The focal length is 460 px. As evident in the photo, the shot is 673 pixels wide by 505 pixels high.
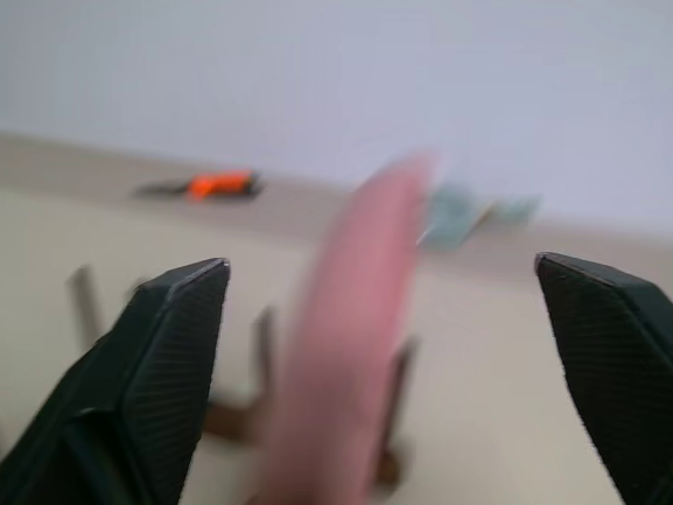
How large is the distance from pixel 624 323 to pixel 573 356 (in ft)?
0.060

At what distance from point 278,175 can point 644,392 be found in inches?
23.96

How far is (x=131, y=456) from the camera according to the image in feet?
0.200

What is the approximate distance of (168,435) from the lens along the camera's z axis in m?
0.069

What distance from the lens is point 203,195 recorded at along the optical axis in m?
0.580

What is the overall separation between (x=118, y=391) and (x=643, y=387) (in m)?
0.074

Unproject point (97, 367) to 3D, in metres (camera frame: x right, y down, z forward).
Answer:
(-0.032, 0.016, 0.062)

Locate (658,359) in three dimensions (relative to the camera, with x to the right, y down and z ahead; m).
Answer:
(0.045, 0.015, 0.064)

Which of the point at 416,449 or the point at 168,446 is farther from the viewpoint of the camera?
the point at 416,449

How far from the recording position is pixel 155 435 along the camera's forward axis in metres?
0.066

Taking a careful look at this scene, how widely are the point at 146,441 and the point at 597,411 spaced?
0.073 meters

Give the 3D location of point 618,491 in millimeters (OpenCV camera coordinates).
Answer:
(45, 38, 73)

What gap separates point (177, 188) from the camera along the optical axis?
59.0 cm

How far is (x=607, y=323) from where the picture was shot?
76mm

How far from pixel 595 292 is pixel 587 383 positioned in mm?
17

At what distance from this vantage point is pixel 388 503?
8.42 inches

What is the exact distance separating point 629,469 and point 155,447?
7.2 cm

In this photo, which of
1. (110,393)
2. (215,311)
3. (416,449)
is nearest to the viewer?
(110,393)

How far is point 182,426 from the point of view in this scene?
0.074 m

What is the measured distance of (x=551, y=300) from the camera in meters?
0.096

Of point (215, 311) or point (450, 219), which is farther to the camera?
point (450, 219)

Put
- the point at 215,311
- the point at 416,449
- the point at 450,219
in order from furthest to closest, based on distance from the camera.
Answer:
the point at 450,219 → the point at 416,449 → the point at 215,311

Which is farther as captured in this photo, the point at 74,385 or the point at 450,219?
the point at 450,219
